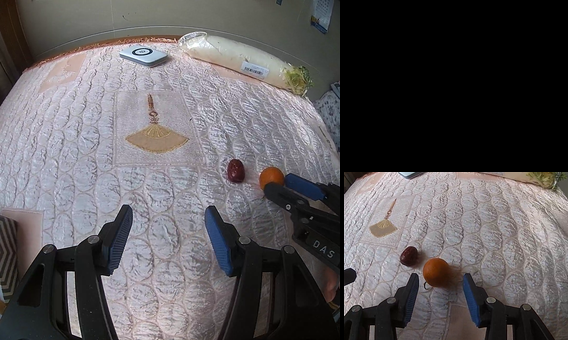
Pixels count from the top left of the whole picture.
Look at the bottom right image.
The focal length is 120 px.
The physical width of the dark red date at (409, 256) comes out to 23 mm.
